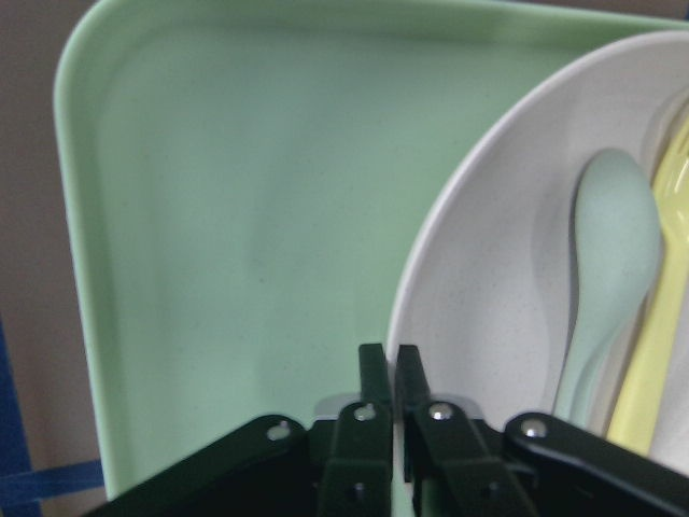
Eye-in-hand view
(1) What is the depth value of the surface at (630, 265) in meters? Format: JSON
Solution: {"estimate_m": 0.187}
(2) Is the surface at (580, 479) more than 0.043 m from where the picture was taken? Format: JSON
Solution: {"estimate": true}
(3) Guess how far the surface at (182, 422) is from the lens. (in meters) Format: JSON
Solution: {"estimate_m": 0.168}
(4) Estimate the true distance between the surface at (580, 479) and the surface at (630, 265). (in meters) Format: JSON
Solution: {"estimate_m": 0.128}
